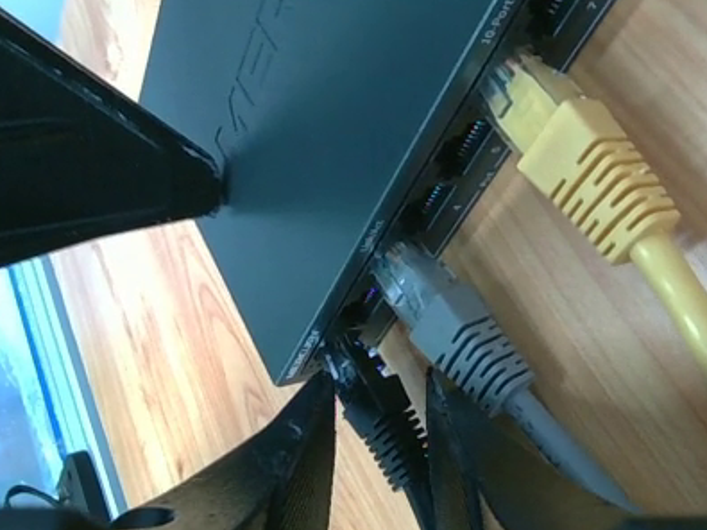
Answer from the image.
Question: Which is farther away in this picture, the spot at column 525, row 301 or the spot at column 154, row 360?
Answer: The spot at column 154, row 360.

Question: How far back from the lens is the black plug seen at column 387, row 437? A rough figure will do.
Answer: 5 in.

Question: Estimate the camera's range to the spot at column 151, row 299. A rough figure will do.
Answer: 11 in.

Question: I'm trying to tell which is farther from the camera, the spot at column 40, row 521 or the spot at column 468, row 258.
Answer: The spot at column 468, row 258.

